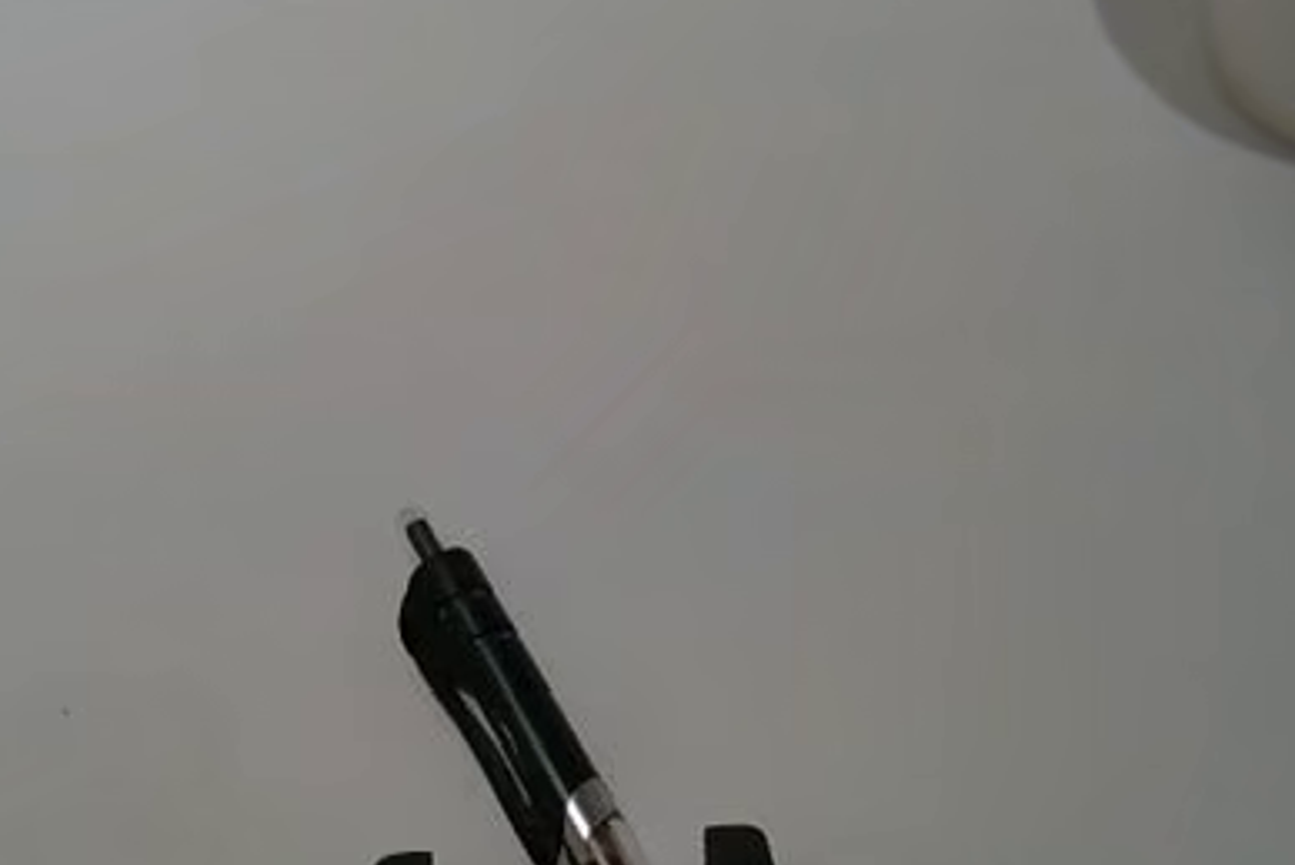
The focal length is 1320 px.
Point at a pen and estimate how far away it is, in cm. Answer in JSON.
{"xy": [465, 646], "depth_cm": 19.1}
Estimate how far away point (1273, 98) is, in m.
0.209
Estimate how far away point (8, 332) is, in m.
0.236
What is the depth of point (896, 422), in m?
0.201
